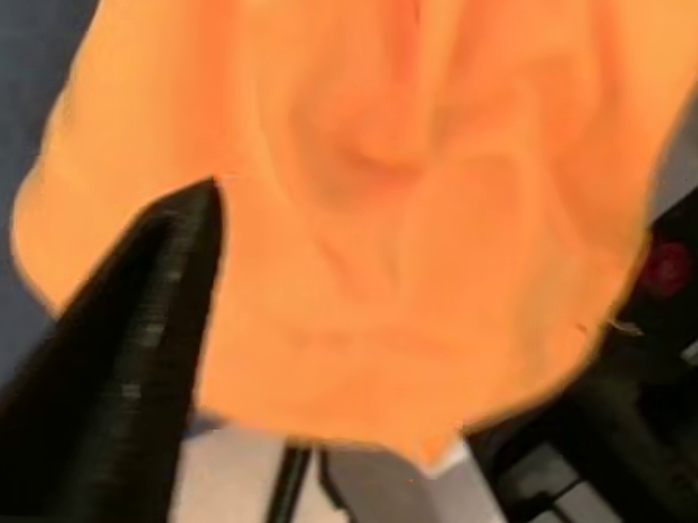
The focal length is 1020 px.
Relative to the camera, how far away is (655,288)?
52.5cm

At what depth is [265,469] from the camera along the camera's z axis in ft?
2.721

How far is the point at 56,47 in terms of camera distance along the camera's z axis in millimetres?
182

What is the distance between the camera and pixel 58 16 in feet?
0.587

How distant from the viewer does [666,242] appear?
20.09 inches

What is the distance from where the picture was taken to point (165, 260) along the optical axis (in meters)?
0.108

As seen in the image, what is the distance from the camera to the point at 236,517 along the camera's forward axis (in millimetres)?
844
